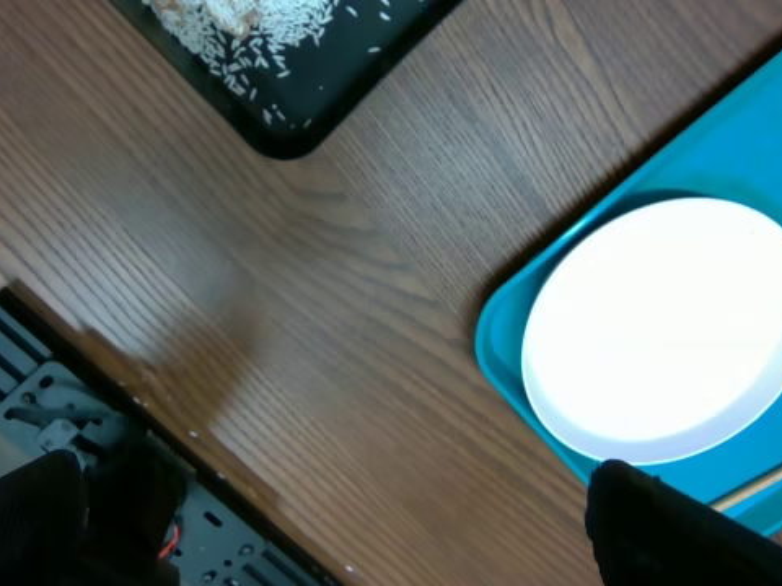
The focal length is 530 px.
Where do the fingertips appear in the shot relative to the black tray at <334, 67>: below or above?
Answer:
below
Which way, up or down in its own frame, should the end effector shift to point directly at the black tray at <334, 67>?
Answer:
up
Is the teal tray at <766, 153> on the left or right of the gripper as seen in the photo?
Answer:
right
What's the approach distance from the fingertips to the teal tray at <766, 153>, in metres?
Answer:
0.256m
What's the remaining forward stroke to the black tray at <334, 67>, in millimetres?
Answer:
252mm
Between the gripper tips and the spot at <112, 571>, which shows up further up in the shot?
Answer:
the gripper tips
